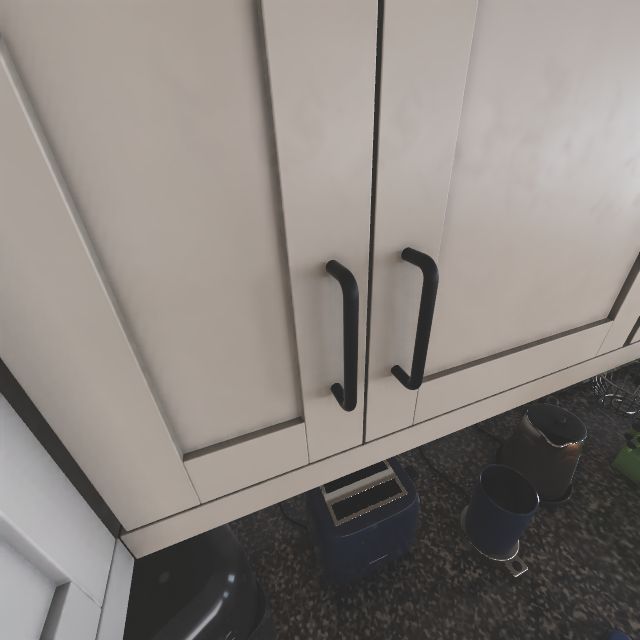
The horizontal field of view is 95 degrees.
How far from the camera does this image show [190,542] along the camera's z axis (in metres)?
0.447

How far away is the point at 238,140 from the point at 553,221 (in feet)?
1.016

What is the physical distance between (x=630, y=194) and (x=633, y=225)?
0.050 m

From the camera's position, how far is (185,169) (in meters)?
0.169

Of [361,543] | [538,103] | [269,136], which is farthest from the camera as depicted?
[361,543]

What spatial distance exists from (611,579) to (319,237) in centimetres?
96.2

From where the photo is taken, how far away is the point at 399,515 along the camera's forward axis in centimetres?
58.4

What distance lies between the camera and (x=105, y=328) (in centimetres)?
18.4

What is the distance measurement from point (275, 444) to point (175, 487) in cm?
9.4

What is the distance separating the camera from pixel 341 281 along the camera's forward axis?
19.7 centimetres

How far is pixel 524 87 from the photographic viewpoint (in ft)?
0.724

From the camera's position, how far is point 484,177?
0.244 meters

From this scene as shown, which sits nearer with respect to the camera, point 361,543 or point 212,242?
point 212,242

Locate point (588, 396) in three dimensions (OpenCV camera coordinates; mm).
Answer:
(975, 278, 1068)

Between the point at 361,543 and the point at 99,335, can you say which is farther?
the point at 361,543

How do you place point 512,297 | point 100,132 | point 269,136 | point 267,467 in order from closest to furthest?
point 100,132 < point 269,136 < point 267,467 < point 512,297

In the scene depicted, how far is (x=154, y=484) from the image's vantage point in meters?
0.255

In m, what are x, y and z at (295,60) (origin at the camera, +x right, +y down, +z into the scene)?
(-0.013, -0.139, 0.157)

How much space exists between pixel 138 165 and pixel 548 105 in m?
0.304

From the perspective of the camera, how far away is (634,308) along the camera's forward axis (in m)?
0.425

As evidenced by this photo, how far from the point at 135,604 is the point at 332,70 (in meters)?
0.614

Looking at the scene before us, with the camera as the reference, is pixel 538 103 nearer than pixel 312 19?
No

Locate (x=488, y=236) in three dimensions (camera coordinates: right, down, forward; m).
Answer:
(0.158, -0.078, 0.275)
